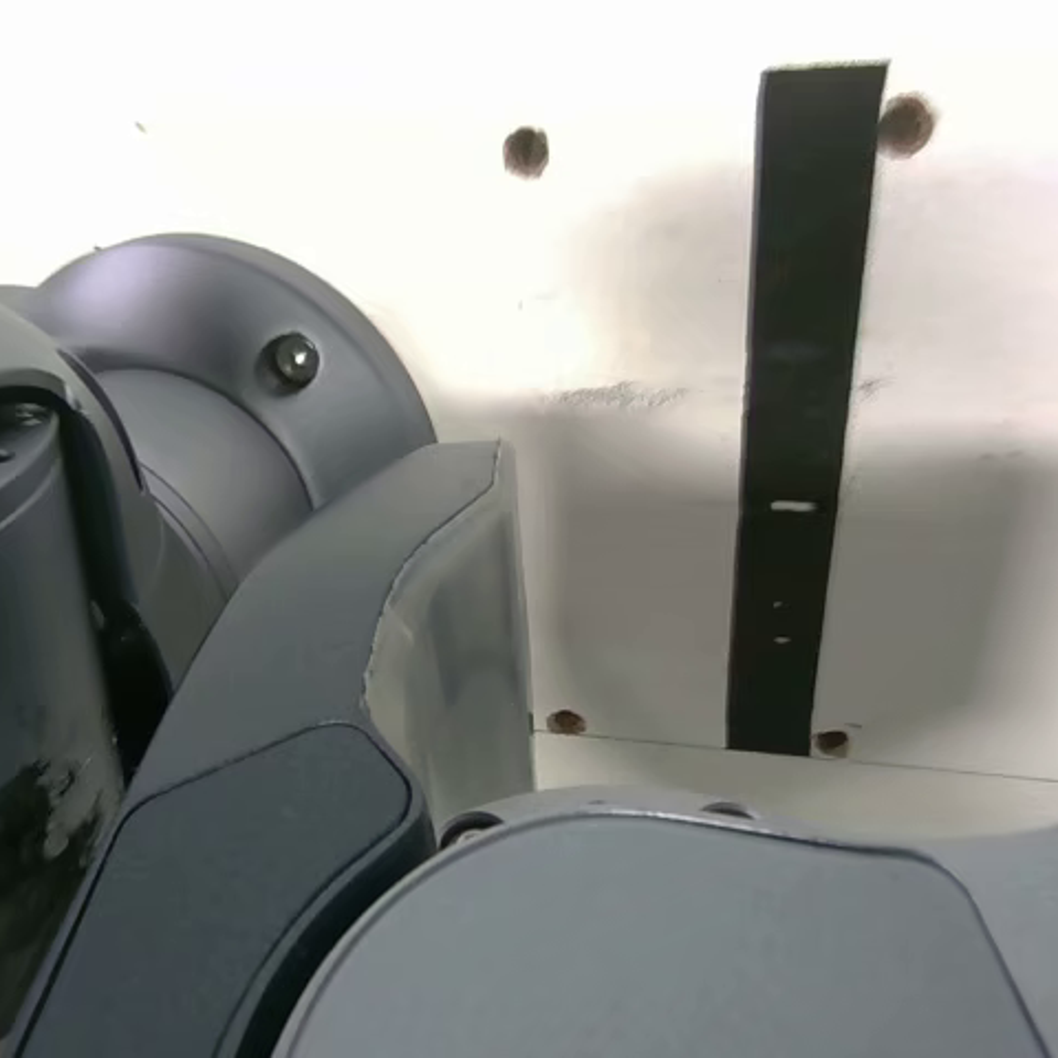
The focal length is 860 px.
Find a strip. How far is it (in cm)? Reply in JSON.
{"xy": [814, 155], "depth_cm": 14.7}
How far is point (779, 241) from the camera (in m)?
0.154
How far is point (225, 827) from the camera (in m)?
0.067
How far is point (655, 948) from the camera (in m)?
0.052
